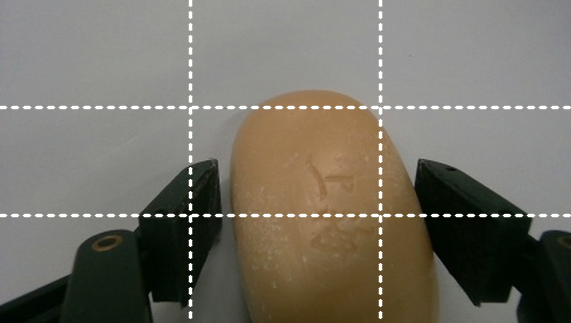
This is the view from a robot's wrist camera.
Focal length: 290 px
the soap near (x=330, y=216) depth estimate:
79 mm
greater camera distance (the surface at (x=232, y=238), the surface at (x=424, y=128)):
the surface at (x=424, y=128)
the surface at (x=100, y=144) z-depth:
114 mm
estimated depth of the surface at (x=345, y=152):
89 mm
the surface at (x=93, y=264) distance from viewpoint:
56 mm
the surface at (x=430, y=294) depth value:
68 mm
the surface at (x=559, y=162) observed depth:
120 mm
